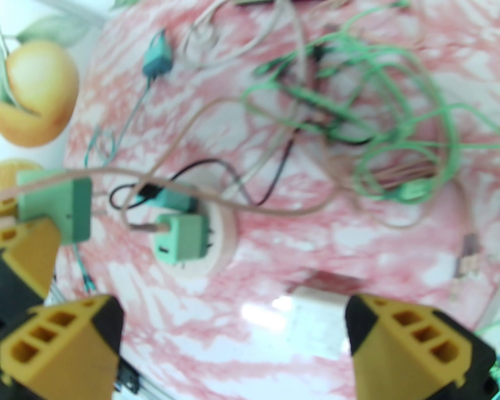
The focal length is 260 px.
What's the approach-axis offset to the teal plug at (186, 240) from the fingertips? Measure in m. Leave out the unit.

0.110

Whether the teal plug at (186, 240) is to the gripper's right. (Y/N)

N.

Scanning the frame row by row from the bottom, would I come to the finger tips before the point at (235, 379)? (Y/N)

N.

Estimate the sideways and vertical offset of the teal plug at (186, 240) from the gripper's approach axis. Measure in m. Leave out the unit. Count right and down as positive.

-0.042, 0.050

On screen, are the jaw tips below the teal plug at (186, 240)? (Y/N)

Y.

